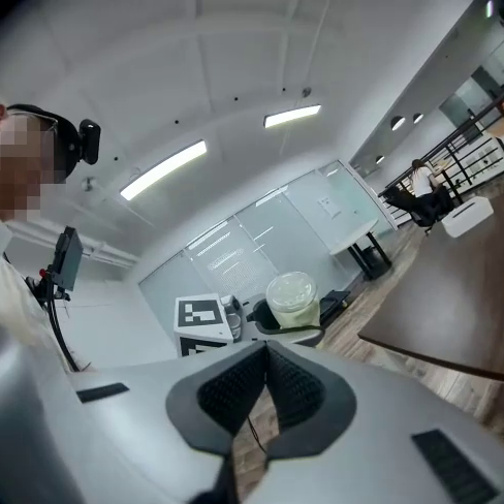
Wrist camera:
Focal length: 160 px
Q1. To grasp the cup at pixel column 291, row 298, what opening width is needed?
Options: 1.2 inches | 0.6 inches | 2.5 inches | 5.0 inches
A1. 2.5 inches

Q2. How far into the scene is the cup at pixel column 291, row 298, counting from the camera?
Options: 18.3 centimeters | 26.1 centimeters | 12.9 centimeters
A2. 18.3 centimeters

